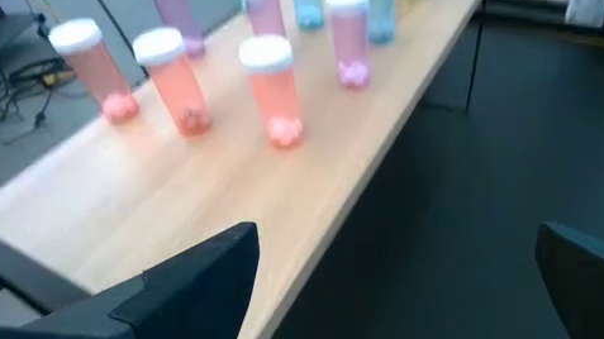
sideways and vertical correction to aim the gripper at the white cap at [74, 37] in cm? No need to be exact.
left: 18; up: 5
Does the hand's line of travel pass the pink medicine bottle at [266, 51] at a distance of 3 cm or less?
Nope.
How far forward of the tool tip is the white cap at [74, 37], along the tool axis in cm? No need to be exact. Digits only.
15
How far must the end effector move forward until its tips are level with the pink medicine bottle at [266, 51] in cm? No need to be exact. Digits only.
12
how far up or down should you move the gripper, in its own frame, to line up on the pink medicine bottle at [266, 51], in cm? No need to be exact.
up: 4
